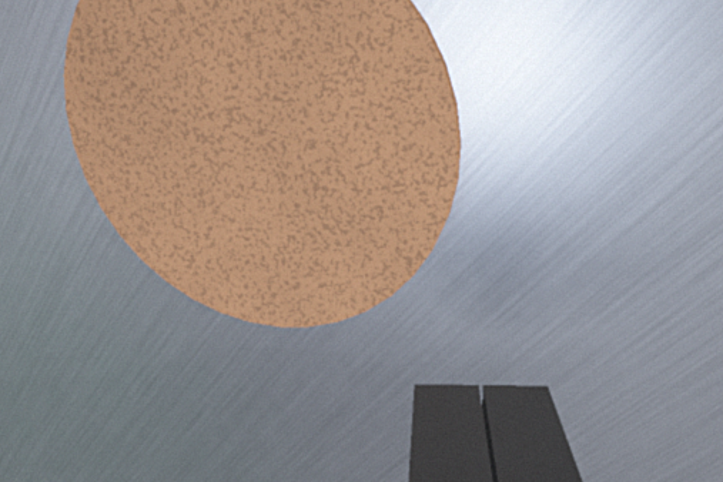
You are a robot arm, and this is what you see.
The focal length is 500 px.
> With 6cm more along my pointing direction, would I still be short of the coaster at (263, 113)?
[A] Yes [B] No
B
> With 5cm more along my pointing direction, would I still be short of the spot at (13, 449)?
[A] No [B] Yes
B
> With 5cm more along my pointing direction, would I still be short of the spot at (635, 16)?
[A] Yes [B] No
B
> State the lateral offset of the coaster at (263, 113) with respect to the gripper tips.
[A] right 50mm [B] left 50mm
B
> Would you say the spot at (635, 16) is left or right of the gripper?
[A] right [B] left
A
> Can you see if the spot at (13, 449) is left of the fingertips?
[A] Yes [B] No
A
